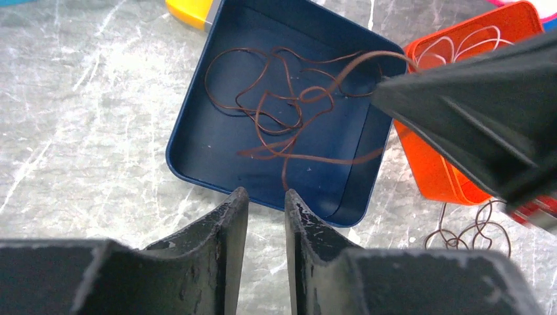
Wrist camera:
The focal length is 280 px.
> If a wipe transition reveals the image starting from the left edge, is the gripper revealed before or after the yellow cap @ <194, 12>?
after
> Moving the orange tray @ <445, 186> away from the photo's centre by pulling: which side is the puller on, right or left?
right
